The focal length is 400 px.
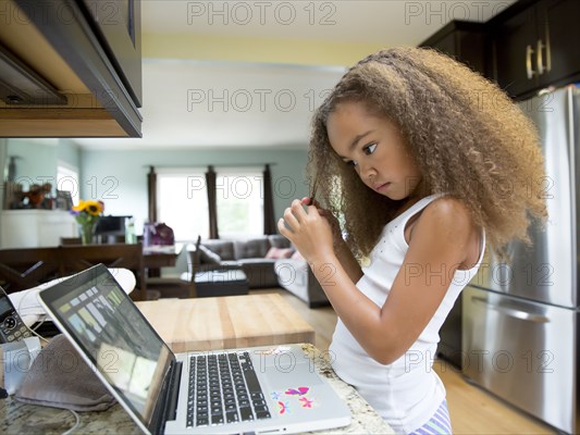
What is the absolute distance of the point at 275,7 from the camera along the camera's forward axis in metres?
2.31

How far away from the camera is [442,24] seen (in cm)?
259

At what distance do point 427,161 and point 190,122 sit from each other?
16.0 ft

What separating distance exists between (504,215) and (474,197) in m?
0.07

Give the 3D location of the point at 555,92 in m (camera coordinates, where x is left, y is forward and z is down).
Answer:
(-1.24, 1.86, -0.58)

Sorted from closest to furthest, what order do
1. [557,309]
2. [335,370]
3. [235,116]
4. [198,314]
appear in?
[335,370]
[198,314]
[557,309]
[235,116]

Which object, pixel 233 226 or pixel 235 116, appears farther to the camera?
pixel 233 226

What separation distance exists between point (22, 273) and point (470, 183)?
2.25 metres

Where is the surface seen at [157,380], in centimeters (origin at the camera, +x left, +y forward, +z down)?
(18, 56, 23)

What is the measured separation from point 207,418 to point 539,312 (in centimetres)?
195

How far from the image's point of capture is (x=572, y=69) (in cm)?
199

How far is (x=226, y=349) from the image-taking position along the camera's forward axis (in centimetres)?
80

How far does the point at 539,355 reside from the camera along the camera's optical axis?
75.4 inches

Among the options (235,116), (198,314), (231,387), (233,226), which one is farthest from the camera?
(233,226)

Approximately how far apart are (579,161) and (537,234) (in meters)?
0.38

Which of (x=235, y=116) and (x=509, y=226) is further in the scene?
(x=235, y=116)

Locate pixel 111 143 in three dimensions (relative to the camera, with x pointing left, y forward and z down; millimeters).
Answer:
(2947, 6623, -1231)

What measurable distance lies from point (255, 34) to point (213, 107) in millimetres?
1834

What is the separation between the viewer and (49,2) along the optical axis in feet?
1.00

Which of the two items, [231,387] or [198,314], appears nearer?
[231,387]

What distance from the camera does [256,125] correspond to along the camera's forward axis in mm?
5618

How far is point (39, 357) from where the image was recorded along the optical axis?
624 millimetres

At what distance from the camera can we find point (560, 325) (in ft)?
5.99
